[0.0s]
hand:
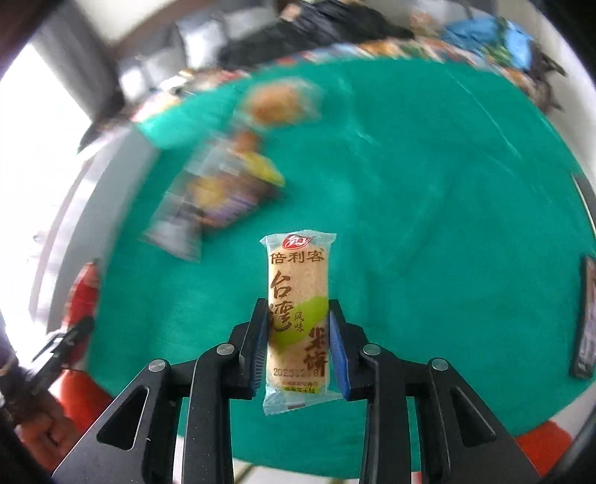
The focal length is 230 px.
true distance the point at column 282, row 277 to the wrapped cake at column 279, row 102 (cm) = 27.1
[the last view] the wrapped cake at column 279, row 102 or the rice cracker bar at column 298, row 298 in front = rice cracker bar
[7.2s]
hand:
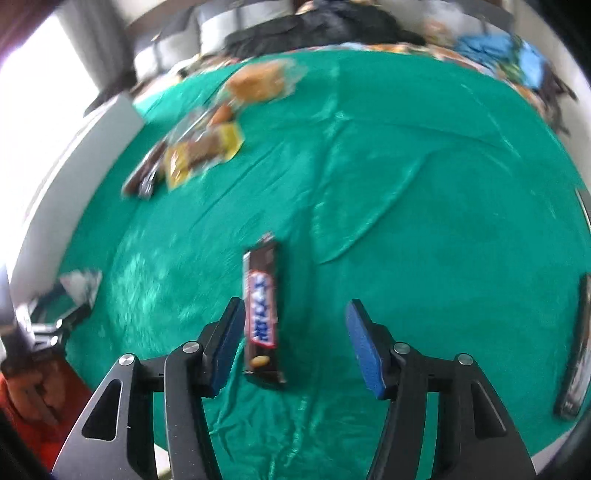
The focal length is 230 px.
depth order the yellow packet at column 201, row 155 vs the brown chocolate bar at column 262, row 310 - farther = yellow packet
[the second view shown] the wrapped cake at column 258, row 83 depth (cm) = 25.3
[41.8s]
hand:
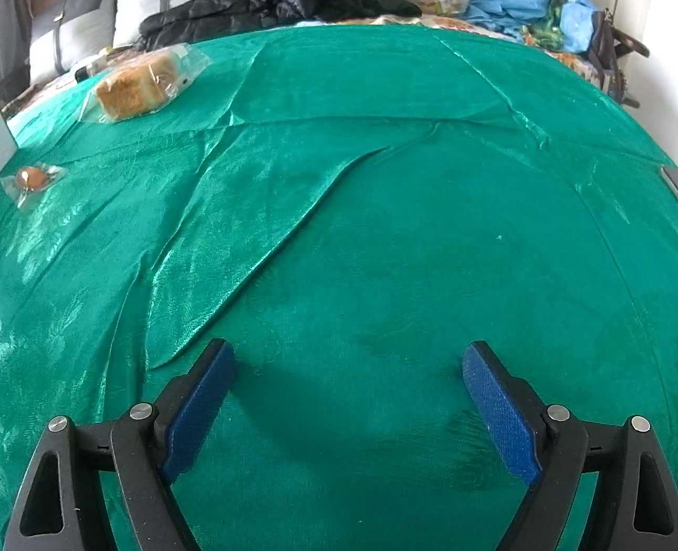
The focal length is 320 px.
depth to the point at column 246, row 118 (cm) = 21.6
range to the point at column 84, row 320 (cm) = 12.5
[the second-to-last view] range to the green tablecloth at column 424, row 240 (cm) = 15.2
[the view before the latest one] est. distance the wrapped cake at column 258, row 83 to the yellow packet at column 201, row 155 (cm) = 13.1
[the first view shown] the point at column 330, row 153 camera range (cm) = 26.9
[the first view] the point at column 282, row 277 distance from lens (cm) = 11.6
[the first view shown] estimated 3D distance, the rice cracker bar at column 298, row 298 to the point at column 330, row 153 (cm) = 21.6
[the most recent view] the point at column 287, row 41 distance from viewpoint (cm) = 34.6
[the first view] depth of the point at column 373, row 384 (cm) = 6.2
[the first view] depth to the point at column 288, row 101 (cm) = 27.7
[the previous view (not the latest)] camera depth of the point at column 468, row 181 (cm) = 16.6
